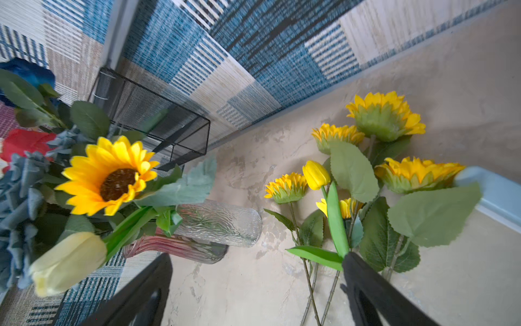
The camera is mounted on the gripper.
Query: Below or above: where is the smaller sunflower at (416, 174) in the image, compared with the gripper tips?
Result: Above.
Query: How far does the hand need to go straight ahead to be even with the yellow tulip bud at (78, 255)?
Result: 1.3 in.
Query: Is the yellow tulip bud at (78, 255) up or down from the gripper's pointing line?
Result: Down.
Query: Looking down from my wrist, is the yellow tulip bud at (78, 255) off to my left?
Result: Yes.
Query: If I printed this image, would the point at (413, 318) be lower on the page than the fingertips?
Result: Yes.
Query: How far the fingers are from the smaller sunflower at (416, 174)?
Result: 8.5 in.
